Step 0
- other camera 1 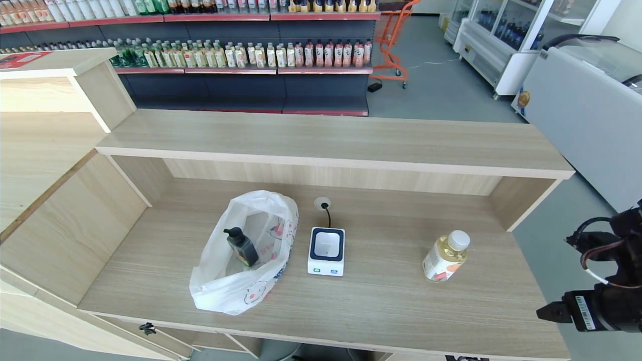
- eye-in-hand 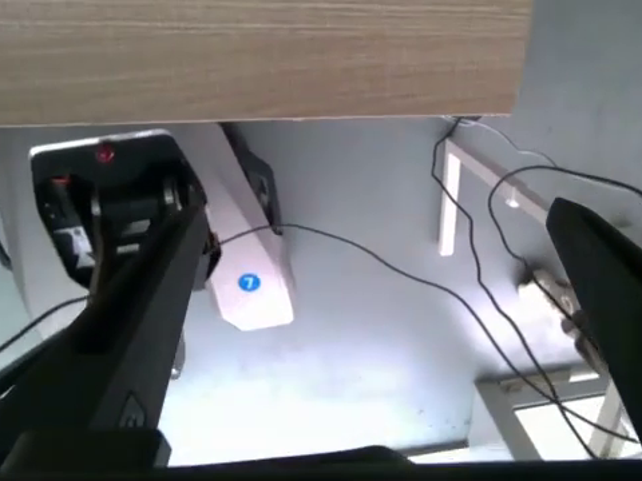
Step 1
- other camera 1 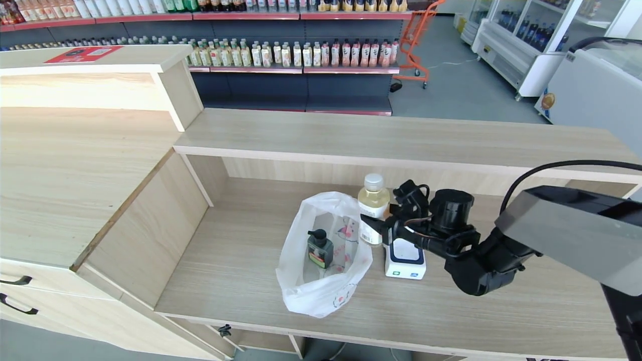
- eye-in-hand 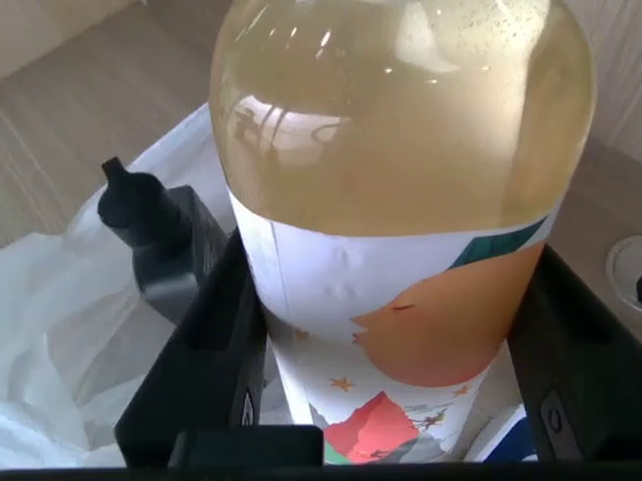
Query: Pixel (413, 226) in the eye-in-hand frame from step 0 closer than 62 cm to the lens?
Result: no
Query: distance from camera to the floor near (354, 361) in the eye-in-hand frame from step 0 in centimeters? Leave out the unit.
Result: 137.2
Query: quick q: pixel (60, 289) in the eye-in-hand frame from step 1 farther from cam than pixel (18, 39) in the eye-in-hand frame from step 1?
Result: no
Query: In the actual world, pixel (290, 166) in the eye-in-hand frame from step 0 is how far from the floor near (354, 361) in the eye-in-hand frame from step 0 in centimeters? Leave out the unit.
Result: 65.2
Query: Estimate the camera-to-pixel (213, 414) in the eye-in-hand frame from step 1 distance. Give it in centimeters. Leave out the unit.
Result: 7.0
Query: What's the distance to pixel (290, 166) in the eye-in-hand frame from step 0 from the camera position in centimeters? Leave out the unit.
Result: 111.0
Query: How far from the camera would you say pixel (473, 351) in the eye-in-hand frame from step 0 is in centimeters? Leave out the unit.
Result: 140.1
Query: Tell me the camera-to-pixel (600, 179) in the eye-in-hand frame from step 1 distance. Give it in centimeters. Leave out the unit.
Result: 31.9
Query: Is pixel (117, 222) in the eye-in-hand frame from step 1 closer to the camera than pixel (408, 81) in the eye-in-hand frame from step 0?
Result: yes
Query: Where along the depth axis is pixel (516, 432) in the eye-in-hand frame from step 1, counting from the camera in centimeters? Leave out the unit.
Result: 23.6
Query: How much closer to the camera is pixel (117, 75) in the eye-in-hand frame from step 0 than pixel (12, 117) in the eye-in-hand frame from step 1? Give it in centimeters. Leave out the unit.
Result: 15.8
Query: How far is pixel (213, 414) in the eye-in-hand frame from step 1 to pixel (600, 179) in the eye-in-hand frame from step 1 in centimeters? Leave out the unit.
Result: 34.6
